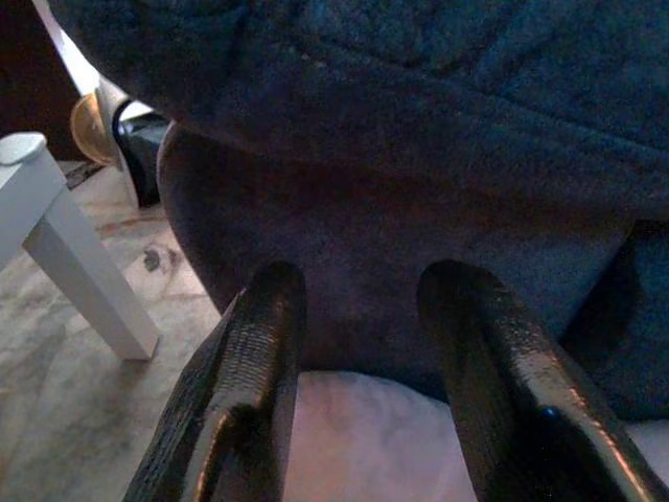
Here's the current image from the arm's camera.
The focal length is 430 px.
Question: How much distance separates the camera from the spot at pixel (603, 294)?
Answer: 229 millimeters

Question: Depth estimate for the pillow at (356, 438), please.
Answer: 238 millimeters

Question: How far is the spot at pixel (504, 156) from me, looking through this camera?
Answer: 107 millimeters

Question: Is the separation between the spot at pixel (613, 358) and the camera under 200 millimeters? Write 1 for yes and 0 for no.
Answer: 0

Question: Can you tell how far the spot at pixel (121, 416) is from the camera?
Answer: 568 millimeters

Question: How big is the depth gap between the spot at pixel (54, 366) and the spot at pixel (618, 58)?
Answer: 536 millimeters

